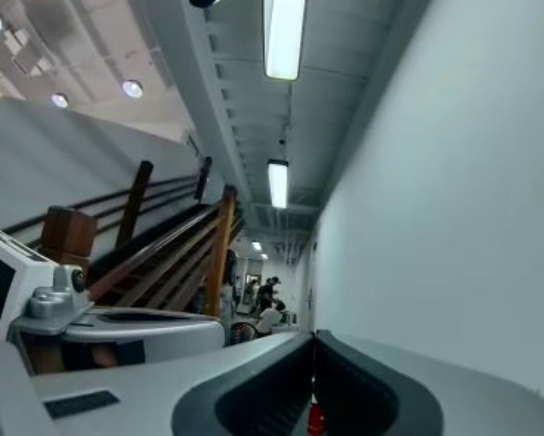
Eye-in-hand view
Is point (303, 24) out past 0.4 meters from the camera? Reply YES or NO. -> YES
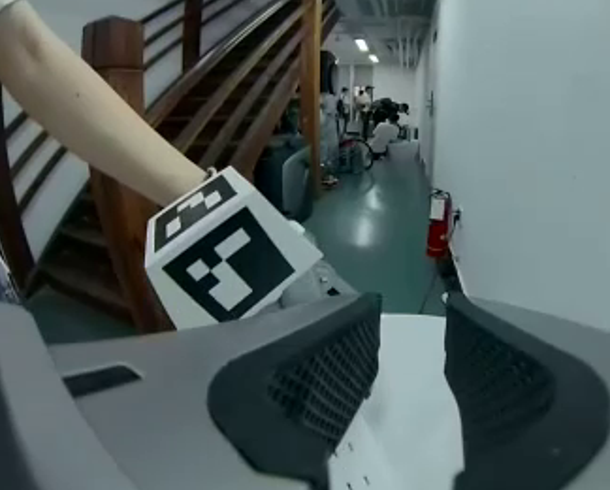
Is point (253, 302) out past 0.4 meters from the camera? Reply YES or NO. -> NO
